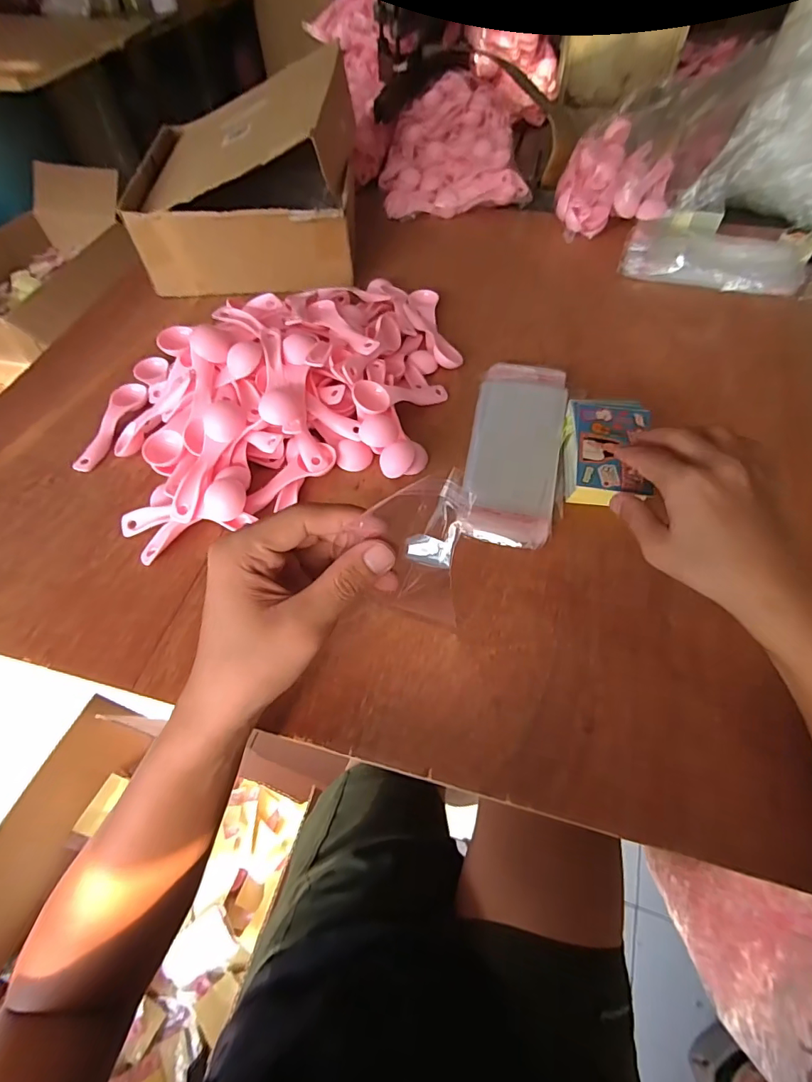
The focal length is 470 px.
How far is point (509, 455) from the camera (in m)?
0.440
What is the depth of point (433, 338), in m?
0.542
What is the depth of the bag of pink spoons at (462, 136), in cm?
77.2
